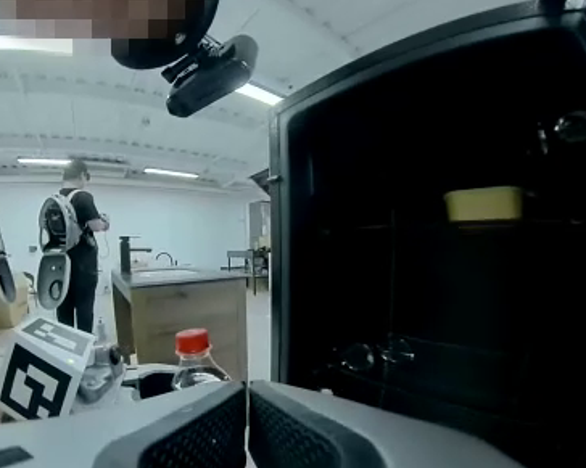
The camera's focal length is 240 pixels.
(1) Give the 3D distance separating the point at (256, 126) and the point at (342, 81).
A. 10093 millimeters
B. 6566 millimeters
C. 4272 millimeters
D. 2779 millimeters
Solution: C
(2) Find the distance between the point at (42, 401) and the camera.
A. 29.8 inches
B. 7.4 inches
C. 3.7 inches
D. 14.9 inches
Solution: C
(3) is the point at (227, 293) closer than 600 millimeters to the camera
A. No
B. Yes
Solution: A
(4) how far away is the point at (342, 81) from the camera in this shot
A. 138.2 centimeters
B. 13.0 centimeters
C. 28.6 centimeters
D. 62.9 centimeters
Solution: C
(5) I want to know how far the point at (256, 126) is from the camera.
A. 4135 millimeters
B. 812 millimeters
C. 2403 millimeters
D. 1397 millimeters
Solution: A
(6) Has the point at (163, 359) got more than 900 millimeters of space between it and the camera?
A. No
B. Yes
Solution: A
